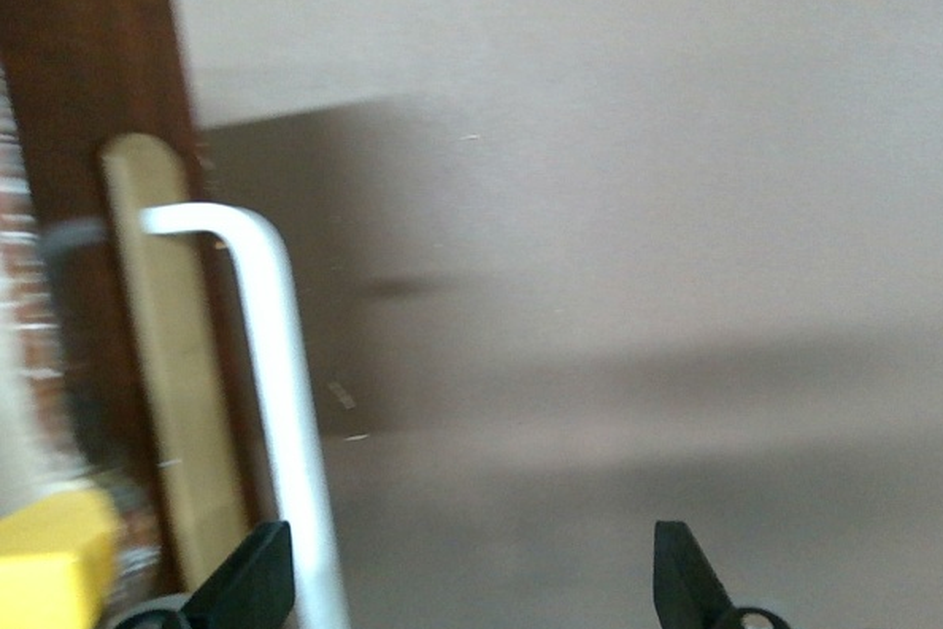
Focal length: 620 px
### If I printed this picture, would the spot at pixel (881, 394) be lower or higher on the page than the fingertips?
higher

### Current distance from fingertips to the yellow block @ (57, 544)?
approximately 0.10m

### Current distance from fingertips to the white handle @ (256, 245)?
approximately 0.10m

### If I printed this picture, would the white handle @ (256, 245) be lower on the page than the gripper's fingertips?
no

